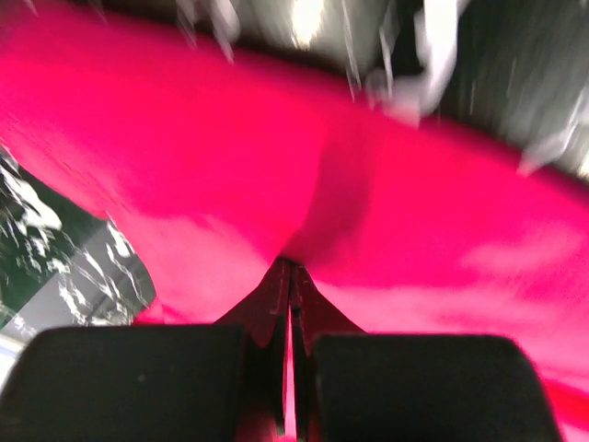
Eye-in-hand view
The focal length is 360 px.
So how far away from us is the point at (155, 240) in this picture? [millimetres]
167 millimetres
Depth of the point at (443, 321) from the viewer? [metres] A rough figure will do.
0.14 metres
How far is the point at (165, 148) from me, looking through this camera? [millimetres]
124 millimetres
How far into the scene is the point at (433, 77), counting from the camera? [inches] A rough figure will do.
3 inches
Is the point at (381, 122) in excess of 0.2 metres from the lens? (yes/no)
no
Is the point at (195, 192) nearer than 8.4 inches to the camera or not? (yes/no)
yes
